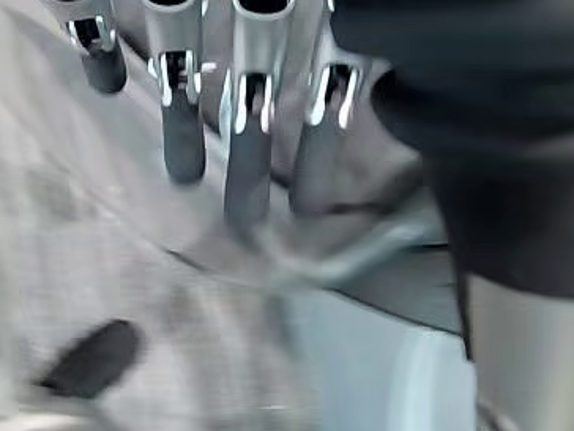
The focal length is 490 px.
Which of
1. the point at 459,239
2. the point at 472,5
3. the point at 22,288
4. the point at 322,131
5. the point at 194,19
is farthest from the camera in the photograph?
the point at 22,288

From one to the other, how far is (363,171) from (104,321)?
43.7 cm

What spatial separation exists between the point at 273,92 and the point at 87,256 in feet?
1.57

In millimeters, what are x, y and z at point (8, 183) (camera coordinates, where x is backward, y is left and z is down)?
(-539, 322, -36)

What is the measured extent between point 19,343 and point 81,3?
19.60 inches

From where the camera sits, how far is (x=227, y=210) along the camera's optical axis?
7.88 inches

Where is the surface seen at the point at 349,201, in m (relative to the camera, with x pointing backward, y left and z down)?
(-0.209, -0.025, -0.006)

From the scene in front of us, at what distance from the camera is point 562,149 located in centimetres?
6.6

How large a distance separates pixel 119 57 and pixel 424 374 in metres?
0.34

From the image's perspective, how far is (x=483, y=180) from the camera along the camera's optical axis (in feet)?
0.25

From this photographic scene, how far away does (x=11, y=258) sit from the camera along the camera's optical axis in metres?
0.52

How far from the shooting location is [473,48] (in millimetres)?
62

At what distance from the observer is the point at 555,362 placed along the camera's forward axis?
0.285 feet

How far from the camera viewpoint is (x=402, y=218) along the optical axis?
209mm

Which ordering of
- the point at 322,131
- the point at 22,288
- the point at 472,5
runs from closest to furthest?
the point at 472,5
the point at 322,131
the point at 22,288

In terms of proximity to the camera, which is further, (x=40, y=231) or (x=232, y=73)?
(x=40, y=231)

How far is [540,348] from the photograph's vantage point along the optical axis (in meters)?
0.09

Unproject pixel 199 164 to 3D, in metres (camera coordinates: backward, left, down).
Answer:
(-0.180, 0.033, -0.019)

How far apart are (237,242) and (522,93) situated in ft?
0.53

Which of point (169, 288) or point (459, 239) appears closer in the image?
point (459, 239)

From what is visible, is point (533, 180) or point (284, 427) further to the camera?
point (284, 427)

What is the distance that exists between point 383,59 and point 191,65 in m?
0.07

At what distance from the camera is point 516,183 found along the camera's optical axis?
72mm
